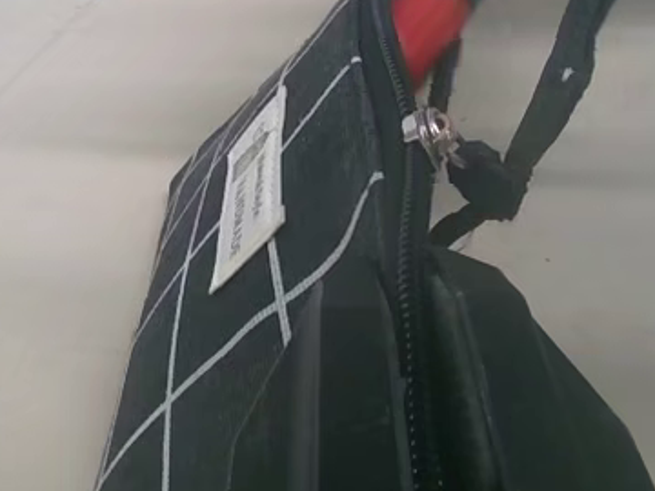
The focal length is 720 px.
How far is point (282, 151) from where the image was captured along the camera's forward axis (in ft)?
0.544

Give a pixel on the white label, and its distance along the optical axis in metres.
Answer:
[248, 188], 0.174 metres

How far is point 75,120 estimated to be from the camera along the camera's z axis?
0.355 meters

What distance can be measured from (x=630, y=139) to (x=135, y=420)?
199 mm

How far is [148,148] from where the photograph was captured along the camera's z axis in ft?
1.054

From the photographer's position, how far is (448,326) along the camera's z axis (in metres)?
0.072

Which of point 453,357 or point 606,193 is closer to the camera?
point 453,357

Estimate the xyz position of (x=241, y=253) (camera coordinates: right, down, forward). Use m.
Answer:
(-0.019, 0.002, 0.159)

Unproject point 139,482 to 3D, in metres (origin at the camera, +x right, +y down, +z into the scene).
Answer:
(-0.039, 0.049, 0.150)

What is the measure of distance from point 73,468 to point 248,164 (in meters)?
0.097

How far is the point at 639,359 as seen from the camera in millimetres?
189

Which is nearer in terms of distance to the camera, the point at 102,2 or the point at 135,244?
the point at 135,244

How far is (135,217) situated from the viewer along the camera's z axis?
284mm

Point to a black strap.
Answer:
(555, 99)

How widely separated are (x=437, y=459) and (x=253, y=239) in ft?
0.314

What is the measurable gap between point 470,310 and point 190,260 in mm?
124

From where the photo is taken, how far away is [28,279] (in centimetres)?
26.7

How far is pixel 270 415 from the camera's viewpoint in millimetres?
69

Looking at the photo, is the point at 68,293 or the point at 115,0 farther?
the point at 115,0
